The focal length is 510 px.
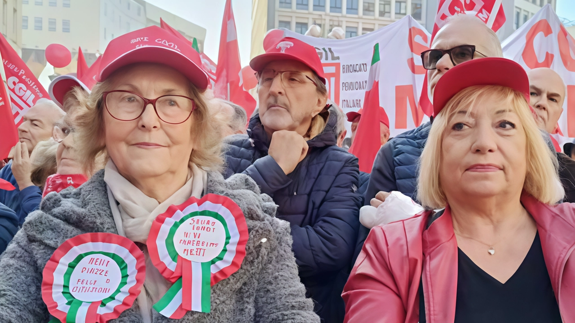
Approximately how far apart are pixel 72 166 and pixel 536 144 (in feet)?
7.91

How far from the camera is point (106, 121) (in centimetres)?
178

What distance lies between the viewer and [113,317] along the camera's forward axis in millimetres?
1551

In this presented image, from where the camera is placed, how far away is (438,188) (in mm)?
2014

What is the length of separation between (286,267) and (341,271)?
0.68 metres

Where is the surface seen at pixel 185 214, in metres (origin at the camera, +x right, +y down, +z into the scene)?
(-0.34, 0.18, 1.73)

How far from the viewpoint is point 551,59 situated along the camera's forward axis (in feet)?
22.3

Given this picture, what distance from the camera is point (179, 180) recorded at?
6.15ft

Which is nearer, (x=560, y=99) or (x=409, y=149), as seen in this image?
(x=409, y=149)

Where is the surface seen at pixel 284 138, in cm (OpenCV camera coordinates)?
(-2, -11, 247)

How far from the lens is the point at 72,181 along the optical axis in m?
2.85

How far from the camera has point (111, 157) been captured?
183 centimetres

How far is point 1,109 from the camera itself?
4.50 metres

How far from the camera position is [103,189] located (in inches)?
71.7

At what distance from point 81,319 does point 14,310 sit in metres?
0.19

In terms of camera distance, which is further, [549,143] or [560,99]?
[560,99]

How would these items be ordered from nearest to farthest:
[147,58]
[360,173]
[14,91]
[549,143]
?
[147,58], [549,143], [360,173], [14,91]

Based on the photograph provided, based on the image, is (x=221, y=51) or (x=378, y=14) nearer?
(x=221, y=51)

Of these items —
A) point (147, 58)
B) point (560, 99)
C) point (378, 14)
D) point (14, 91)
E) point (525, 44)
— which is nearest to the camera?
point (147, 58)

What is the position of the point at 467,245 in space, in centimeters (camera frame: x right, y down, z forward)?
(66, 30, 186)

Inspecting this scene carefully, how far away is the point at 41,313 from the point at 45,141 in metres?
2.52

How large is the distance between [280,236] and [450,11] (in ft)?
10.5

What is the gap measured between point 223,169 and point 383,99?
522 cm
